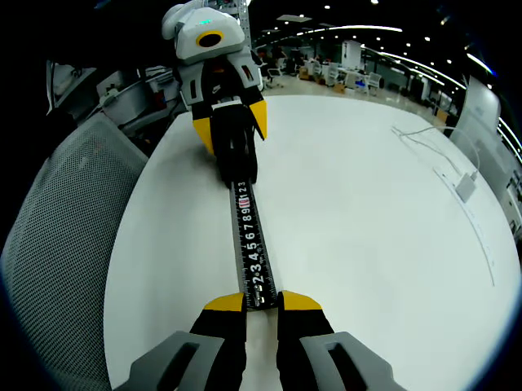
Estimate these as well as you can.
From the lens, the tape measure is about 4.5 in away.
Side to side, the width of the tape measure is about 0.9 in.
